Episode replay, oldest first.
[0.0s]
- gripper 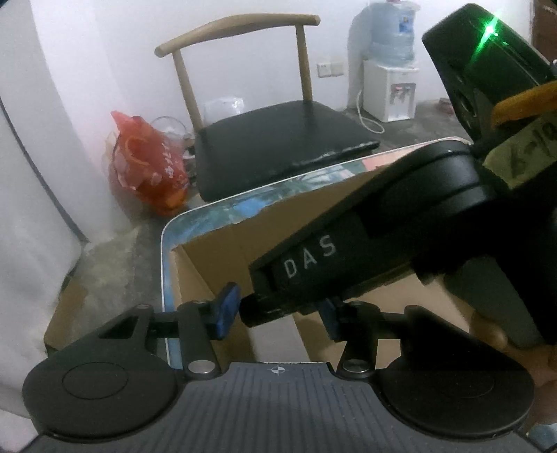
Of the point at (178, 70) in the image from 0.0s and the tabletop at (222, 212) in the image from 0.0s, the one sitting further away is the point at (178, 70) in the image from 0.0s.
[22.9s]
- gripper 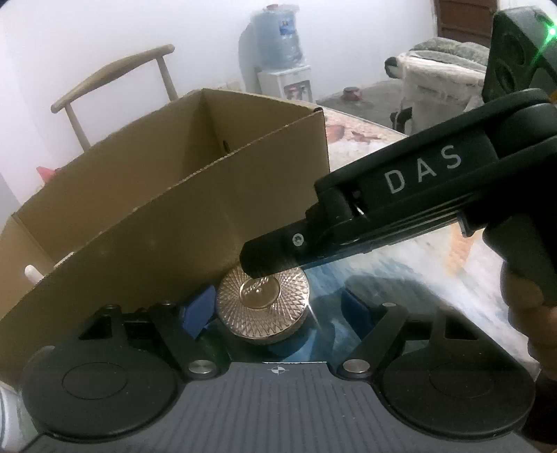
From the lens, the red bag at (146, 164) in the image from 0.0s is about 845 millimetres away.
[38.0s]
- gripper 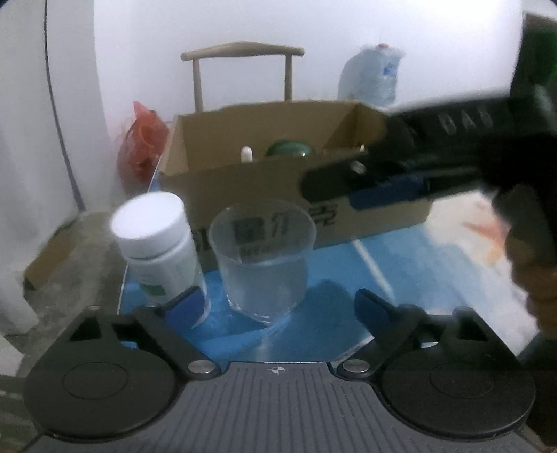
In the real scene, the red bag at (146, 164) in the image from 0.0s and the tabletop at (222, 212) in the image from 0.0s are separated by 677 millimetres, point to point.
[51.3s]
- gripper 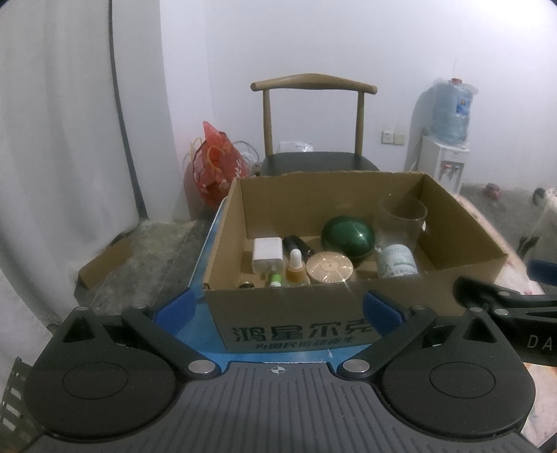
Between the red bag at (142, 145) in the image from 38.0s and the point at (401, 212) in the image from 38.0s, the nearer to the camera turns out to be the point at (401, 212) in the image from 38.0s.
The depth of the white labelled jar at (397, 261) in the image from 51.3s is 294 millimetres.
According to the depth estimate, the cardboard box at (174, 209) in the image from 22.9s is 123 millimetres from the camera.
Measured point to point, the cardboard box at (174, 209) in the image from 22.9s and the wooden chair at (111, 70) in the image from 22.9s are 867 millimetres apart.
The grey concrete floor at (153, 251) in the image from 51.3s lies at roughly 1156 millimetres from the camera.
